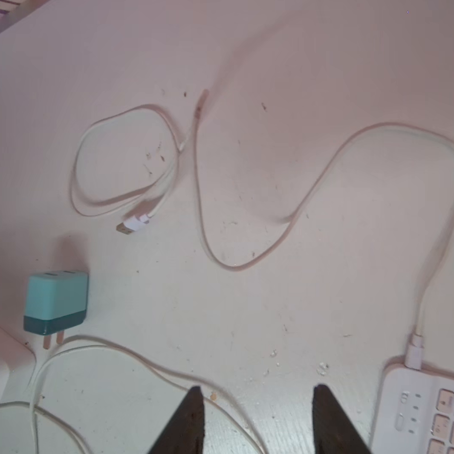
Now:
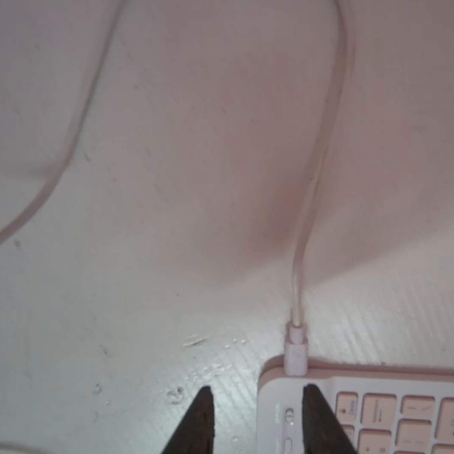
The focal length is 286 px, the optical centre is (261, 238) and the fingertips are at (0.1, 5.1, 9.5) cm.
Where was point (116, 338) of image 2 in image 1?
[295, 322]
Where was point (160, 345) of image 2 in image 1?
[321, 332]
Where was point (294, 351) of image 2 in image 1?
[414, 351]
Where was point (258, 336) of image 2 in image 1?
[388, 338]
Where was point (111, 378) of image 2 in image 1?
[285, 348]
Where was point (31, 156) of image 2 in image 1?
[277, 210]
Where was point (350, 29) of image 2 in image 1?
out of view
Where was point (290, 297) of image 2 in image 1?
[414, 317]
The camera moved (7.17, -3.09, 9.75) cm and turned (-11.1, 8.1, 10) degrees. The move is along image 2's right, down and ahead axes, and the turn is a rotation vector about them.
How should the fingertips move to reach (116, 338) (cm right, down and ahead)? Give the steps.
In image 1: (295, 322)
Lens distortion: small
Corrected for the turn = (295, 322) rotated by (11.1, -8.1, -10) degrees = (263, 261)
Disparity in x = 263 − 116 = 147 px
Pixels from centre = 263 − 261 = 2 px
Depth = (focal length × move right − pixels from centre × move ahead) / disparity = (286 × 7.17 − 2 × 9.75) / 147 = (2050.62 − 19.5) / 147 = 2031.12 / 147 = 13.8 cm
Right of the camera ≈ -7.0 cm
Down from the camera ≈ 4.5 cm
From the fingertips = (right, down, depth) − fingertips = (-7.0, 4.5, 13.8) − (0.1, 5.1, 9.5) = (-7.1, -0.6, 4.3) cm
Between the fingers? no
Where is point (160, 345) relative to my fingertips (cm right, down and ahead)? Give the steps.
In image 1: (321, 332)
Lens distortion: small
Corrected for the turn = (321, 332) rotated by (11.1, -8.1, -10) degrees = (288, 265)
Disparity in x = 288 − 160 = 128 px
Pixels from centre = 288 − 261 = 27 px
Depth = (focal length × move right − pixels from centre × move ahead) / disparity = (286 × 7.17 − 27 × 9.75) / 128 = (2050.62 − 263.25) / 128 = 1787.37 / 128 = 14.0 cm
Right of the camera ≈ -4.9 cm
Down from the camera ≈ 4.9 cm
From the fingertips = (right, down, depth) − fingertips = (-4.9, 4.9, 14.0) − (0.1, 5.1, 9.5) = (-5.0, -0.2, 4.5) cm
Between the fingers? no
